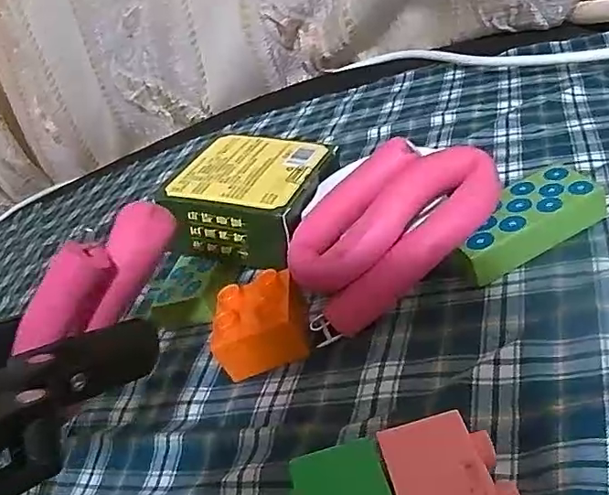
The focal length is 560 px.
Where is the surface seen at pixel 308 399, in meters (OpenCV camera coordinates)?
(0.001, 0.049, 0.180)

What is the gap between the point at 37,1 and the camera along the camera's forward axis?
1.486 ft

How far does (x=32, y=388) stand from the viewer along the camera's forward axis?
0.12 m

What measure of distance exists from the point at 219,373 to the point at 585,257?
142 mm

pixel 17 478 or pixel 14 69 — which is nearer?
pixel 17 478

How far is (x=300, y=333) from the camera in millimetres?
197

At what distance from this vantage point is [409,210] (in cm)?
18.8

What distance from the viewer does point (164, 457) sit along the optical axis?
0.19 m

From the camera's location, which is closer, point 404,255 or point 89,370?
point 89,370

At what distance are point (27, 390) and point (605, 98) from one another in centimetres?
29.7

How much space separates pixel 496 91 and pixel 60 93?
0.42 m

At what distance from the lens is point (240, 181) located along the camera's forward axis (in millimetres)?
247

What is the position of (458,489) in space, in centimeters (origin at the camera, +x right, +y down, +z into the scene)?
(2.9, 4.6, 9.7)

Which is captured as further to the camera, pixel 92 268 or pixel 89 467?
pixel 89 467

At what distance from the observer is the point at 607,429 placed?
123 mm

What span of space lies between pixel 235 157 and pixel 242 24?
0.23 meters

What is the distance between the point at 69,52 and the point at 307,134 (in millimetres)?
281

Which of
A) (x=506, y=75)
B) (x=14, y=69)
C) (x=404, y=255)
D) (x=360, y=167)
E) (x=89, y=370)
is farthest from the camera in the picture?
(x=14, y=69)

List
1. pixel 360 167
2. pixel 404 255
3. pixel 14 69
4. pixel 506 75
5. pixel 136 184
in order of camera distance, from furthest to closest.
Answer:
1. pixel 14 69
2. pixel 136 184
3. pixel 506 75
4. pixel 360 167
5. pixel 404 255

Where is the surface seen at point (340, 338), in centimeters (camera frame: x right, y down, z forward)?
(1.3, 3.2, 19.7)

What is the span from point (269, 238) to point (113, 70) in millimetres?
360

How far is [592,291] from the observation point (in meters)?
0.16

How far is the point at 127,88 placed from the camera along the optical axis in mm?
517
